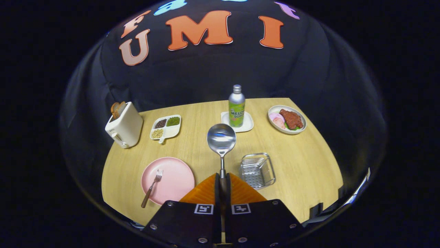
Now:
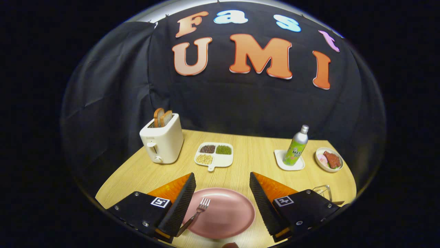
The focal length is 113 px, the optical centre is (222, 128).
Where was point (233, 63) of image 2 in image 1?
[171, 43]
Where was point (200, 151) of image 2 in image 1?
[155, 127]
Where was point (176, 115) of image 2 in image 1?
[129, 103]
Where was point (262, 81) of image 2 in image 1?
[202, 51]
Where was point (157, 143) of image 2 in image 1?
[117, 132]
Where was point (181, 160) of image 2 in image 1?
[142, 139]
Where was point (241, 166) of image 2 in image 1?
[188, 133]
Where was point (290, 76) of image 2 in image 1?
[230, 41]
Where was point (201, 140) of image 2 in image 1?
[157, 116]
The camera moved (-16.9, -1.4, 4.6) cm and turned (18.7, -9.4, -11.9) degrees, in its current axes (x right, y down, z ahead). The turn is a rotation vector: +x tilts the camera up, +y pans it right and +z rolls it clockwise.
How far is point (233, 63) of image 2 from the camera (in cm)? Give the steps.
In image 1: (171, 43)
Lens distortion: too large to triangulate
Depth by eye ≈ 54.2 cm
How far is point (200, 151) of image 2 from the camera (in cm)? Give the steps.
In image 1: (155, 127)
Lens distortion: too large to triangulate
Depth by eye ≈ 49.8 cm
